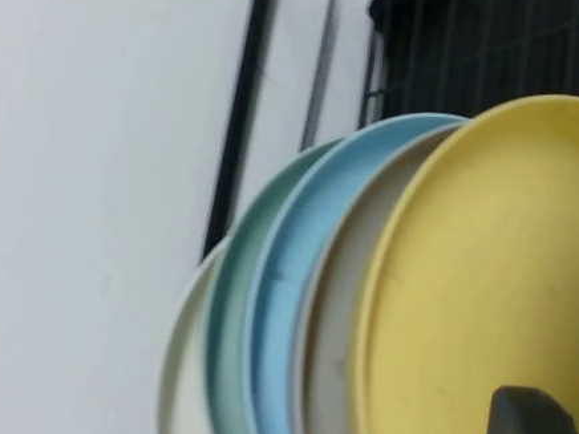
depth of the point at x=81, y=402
Roughly 38 cm
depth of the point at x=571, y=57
Roughly 41 cm
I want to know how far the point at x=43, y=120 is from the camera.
Roughly 40 cm
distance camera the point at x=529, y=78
Roughly 43 cm
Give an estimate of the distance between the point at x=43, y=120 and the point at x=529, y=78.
Roughly 25 cm
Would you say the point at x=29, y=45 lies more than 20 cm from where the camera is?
Yes
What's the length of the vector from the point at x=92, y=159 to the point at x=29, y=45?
Roughly 6 cm
